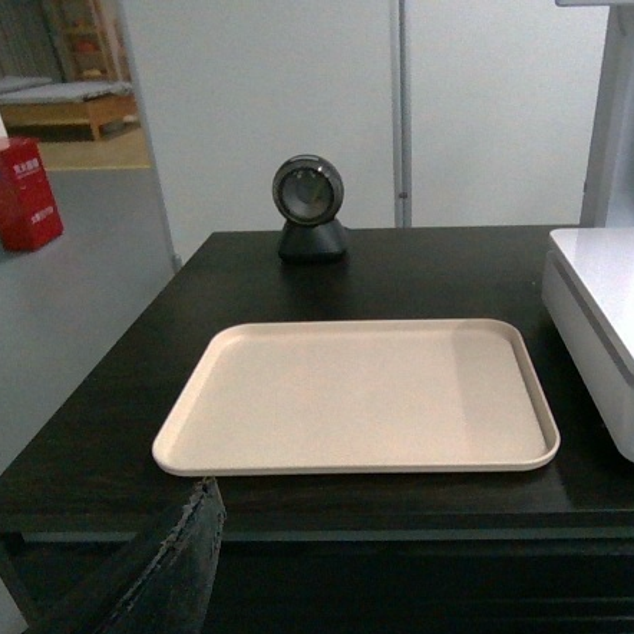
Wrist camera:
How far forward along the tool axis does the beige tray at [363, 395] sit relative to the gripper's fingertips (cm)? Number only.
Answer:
34.1
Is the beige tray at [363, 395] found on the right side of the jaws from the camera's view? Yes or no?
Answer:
no
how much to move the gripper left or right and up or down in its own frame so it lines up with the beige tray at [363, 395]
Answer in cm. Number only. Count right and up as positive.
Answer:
[-4.0, -21.3]
